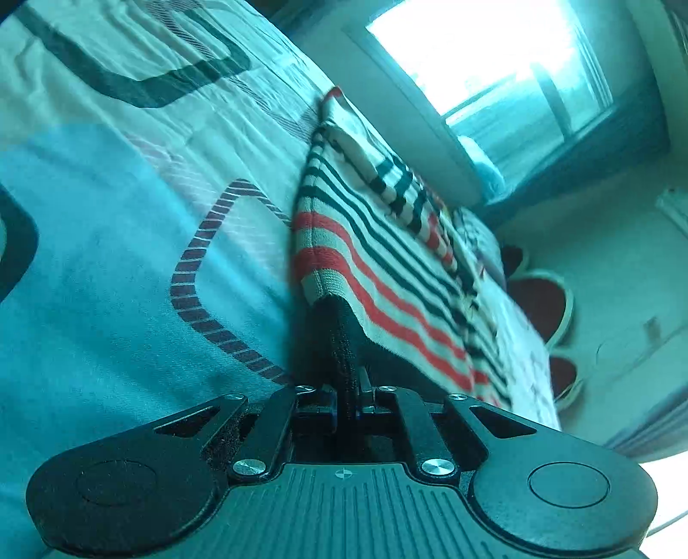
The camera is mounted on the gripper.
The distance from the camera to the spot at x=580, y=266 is 178.9 cm.
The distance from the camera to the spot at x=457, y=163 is 200.2 cm.
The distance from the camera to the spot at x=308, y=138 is 29.3 cm.
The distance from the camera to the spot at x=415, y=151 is 194.0 cm.
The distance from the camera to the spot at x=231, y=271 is 14.2 cm.
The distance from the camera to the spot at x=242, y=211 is 16.7 cm.
